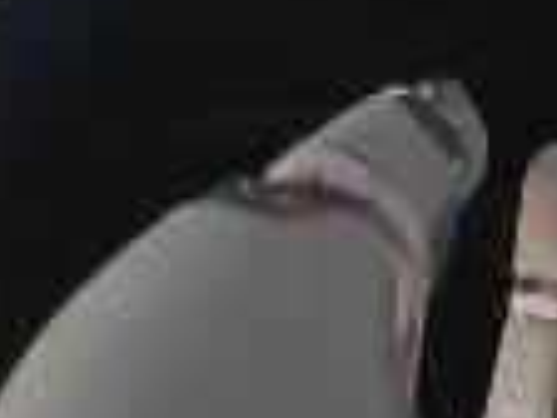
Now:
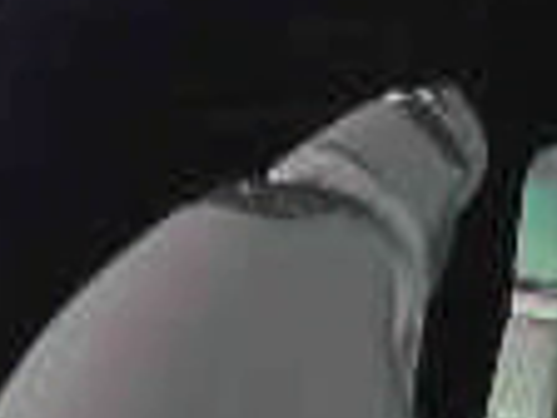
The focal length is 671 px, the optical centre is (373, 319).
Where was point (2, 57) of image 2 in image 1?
[3, 63]
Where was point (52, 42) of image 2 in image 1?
[52, 47]
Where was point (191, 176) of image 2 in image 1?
[191, 176]
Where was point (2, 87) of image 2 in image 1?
[3, 93]
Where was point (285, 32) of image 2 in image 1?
[286, 35]
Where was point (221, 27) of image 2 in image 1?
[221, 30]
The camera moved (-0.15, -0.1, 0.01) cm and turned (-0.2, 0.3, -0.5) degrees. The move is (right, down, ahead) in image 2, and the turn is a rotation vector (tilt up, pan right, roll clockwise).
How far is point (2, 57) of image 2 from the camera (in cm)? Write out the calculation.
In image 1: (3, 63)
Lens distortion: too large to triangulate
Depth ≈ 122.9 cm
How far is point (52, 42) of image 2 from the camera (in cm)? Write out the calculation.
In image 1: (52, 47)
Lens distortion: too large to triangulate
Depth ≈ 118.6 cm
